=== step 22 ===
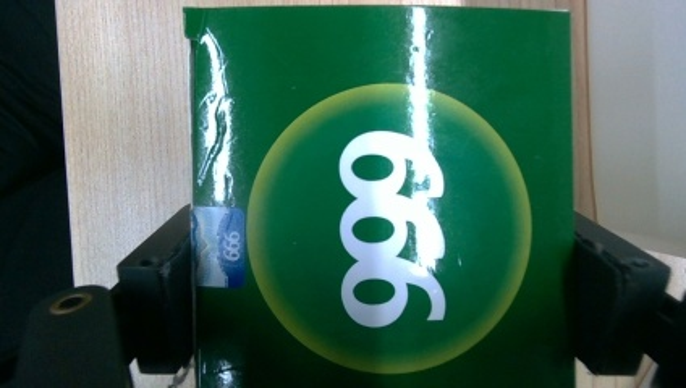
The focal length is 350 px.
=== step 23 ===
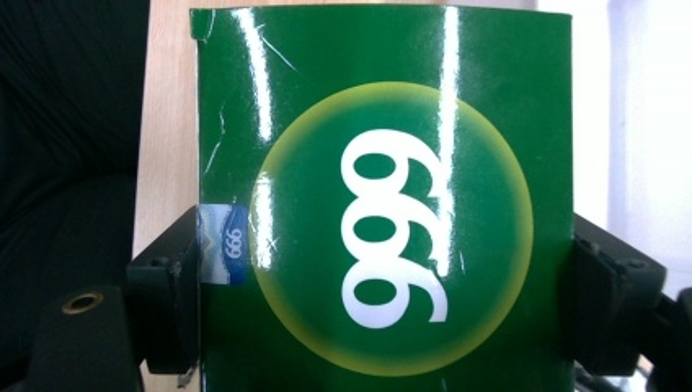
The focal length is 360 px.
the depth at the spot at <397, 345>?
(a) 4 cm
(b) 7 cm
(b)
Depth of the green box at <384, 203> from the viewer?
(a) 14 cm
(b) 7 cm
(b)
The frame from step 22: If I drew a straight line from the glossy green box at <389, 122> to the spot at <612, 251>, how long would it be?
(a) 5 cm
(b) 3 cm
(a)
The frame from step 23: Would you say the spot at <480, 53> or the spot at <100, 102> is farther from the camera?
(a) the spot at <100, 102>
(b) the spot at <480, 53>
(a)
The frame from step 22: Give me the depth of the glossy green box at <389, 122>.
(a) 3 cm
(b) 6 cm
(b)
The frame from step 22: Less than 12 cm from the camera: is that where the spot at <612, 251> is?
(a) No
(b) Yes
(b)
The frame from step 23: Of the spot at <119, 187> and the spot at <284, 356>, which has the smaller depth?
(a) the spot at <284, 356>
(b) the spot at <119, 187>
(a)
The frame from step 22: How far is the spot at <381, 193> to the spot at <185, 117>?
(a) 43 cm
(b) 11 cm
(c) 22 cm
(b)
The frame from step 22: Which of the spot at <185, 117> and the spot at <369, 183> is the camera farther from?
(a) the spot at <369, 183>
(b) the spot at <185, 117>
(b)
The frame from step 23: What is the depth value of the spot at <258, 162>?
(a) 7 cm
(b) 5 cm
(a)
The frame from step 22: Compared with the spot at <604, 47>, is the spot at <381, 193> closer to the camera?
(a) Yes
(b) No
(a)
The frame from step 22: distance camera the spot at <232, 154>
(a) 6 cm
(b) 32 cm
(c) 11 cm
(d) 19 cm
(a)
